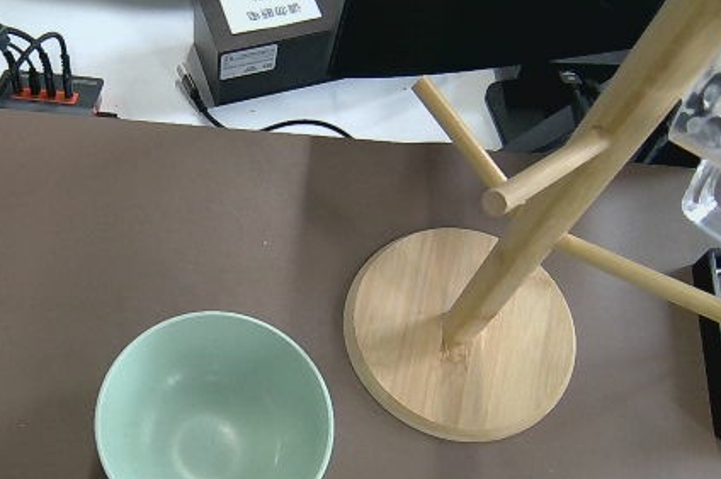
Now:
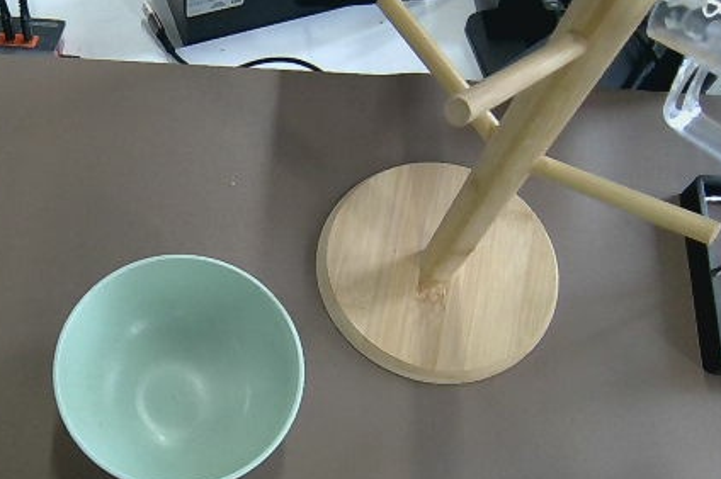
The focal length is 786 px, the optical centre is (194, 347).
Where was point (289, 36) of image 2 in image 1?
[317, 99]
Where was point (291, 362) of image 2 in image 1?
[321, 418]
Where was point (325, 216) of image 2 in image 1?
[352, 276]
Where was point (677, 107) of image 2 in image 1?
[695, 201]
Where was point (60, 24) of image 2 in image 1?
[99, 82]
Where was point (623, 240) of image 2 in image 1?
[637, 308]
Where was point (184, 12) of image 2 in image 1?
[218, 75]
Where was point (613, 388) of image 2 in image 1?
[627, 450]
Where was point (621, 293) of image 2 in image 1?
[636, 358]
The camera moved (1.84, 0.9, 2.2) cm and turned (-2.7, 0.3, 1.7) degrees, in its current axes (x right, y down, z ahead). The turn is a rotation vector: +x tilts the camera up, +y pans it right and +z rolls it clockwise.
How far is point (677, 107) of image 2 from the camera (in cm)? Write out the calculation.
Same point in image 1: (695, 201)
Lens distortion: small
With the camera's turn undone = (695, 201) rotated by (2.7, -0.3, -1.7) degrees = (689, 148)
Shift in y = 148 - 107 = 41 px
Pixels from centre = 148 - 347 = -199 px
Depth = (focal length * move down - pixels from centre * move ahead) / shift = (786 * 0.9 - (-199) * 2.2) / 41 = (707.4 - (-437.8)) / 41 = 1145.2 / 41 = 27.9 cm
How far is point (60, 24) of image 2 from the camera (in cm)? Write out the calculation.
Same point in image 1: (99, 82)
Lens distortion: small
With the camera's turn undone = (99, 82) rotated by (2.7, -0.3, -1.7) degrees = (85, 43)
Shift in x = 85 - 60 = 25 px
Pixels from centre = 85 - 194 = -109 px
Depth = (focal length * move right - pixels from centre * move ahead) / shift = (786 * 1.84 - (-109) * 2.2) / 25 = (1446.24 - (-239.8)) / 25 = 1686.04 / 25 = 67.4 cm
